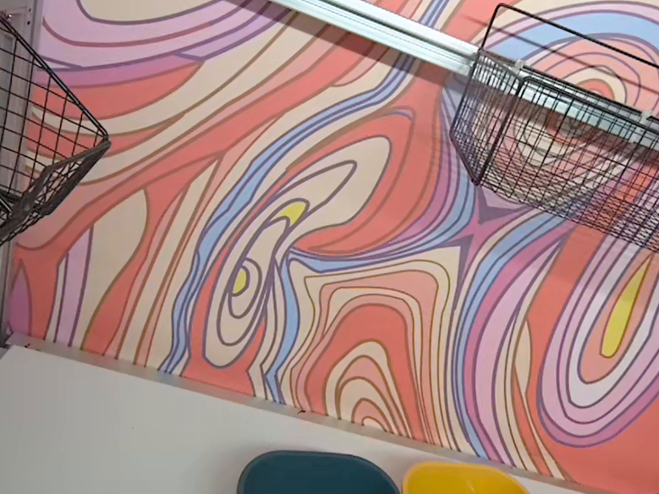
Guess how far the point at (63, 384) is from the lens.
Approximately 66.3cm.

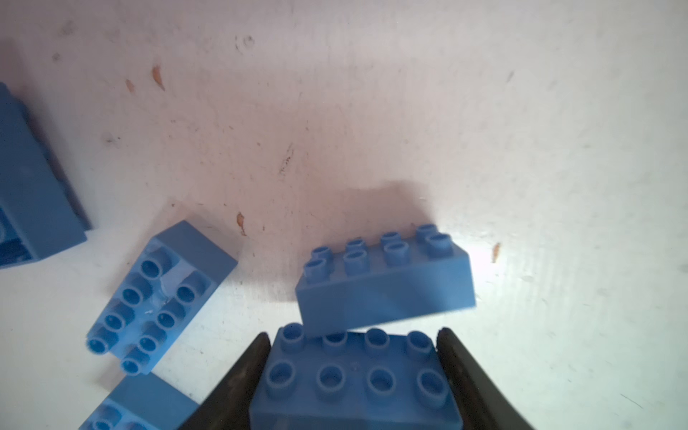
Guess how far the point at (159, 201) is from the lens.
Approximately 11.1cm.

